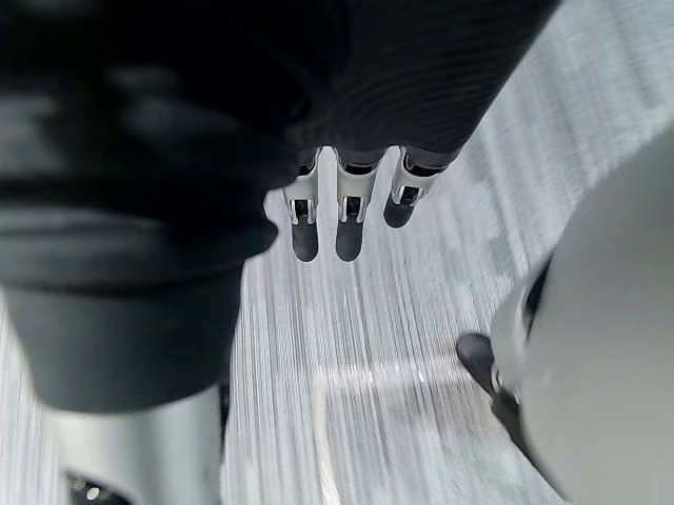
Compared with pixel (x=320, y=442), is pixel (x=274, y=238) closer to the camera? yep
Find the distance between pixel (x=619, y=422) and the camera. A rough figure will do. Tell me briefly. In this image, the depth of pixel (x=619, y=422) is roughly 11 cm.
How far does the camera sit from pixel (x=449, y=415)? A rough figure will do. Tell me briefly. The depth of pixel (x=449, y=415) is 49 cm.
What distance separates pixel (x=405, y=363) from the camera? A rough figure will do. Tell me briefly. The camera is separated from pixel (x=405, y=363) by 54 cm.
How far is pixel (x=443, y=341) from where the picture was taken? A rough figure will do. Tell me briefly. From the viewpoint of this photo, pixel (x=443, y=341) is 52 cm away.
